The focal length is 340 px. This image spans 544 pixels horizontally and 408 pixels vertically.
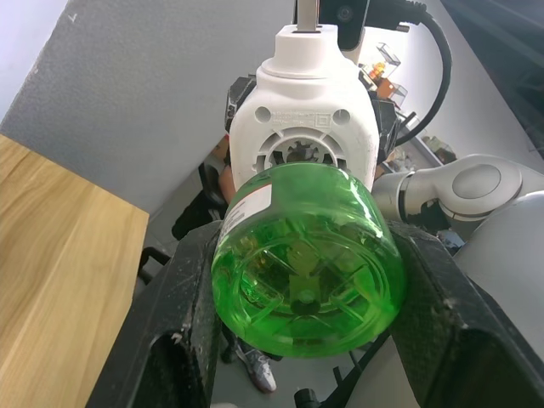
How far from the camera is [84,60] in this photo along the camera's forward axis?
660 millimetres

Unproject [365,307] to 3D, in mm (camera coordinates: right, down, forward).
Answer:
(22, 25, 77)

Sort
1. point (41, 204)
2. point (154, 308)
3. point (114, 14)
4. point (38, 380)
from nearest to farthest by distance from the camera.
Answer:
1. point (154, 308)
2. point (38, 380)
3. point (41, 204)
4. point (114, 14)

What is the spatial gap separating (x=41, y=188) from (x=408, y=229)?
0.519 meters

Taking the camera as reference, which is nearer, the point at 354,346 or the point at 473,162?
the point at 354,346

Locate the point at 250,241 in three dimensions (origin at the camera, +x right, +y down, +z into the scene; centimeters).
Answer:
(-0.5, 0.9, 7.3)

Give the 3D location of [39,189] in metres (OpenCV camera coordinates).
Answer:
(-0.318, -0.012, 0.462)

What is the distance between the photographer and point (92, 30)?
628 mm

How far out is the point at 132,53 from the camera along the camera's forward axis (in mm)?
680

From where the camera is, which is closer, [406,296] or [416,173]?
[406,296]

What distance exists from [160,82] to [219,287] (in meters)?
0.762

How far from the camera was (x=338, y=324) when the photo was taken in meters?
0.080

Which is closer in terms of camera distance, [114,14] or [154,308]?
[154,308]

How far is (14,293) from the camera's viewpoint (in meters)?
0.329

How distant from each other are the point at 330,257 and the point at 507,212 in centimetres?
26.1

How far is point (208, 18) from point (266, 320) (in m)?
0.737

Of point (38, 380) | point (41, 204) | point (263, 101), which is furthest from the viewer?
point (41, 204)

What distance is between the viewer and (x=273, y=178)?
0.087m

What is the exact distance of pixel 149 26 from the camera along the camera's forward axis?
0.658 m

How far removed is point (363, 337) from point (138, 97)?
78.5cm

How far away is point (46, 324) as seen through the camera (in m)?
0.327

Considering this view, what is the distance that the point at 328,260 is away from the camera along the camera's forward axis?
0.074m
